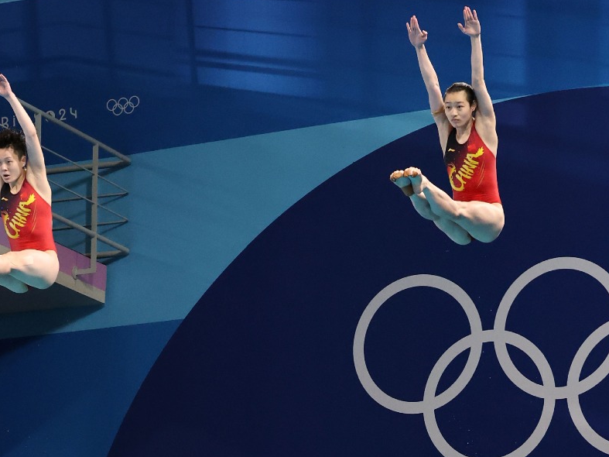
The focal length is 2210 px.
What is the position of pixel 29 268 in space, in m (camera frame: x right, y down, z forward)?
(-1.76, 0.25, 14.15)

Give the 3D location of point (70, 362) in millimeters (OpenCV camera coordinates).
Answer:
(-2002, 1150, 18967)

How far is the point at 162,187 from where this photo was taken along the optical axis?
19.1m

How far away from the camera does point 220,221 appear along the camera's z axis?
61.0 ft

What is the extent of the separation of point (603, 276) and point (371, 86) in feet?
9.58

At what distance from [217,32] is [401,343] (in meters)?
3.60

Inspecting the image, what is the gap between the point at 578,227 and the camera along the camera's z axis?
16.4m

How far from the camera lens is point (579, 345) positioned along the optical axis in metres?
16.1

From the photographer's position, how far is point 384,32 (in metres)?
18.1

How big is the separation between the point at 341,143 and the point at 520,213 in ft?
6.39

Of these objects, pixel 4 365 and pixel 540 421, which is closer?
pixel 540 421

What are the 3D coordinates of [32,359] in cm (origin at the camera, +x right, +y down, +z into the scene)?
(-236, 114, 1925)

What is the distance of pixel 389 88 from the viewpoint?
17.9 m

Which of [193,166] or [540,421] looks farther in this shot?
[193,166]

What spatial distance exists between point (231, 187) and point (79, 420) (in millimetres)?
2336

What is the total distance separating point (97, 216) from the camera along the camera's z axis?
19587 millimetres

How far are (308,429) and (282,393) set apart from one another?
434 millimetres

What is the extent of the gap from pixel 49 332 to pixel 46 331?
1.6 inches

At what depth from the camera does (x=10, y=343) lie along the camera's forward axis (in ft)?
64.0

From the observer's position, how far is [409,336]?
55.7 feet
